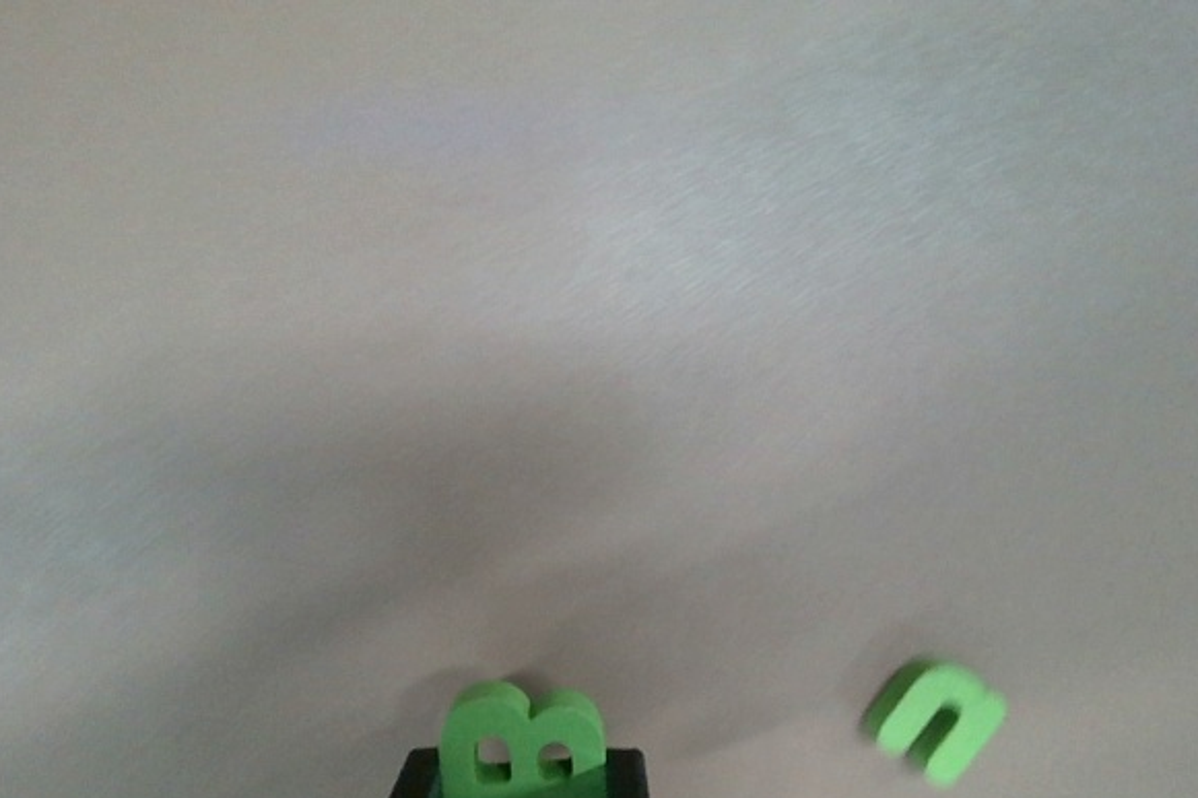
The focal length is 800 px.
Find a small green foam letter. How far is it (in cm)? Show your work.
Location: (937, 716)
Endpoints: (889, 681), (978, 750)
Size in pixels = √((978 - 889)² + (750 - 681)²) = 113 px
Physical size ≈ 2.5 cm
Depth = focal length × physical size / size in pixels = 800 × 2.5 / 113 = 17.7 cm
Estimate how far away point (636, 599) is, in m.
0.174
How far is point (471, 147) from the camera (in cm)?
15.6
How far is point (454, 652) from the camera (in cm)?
17.3
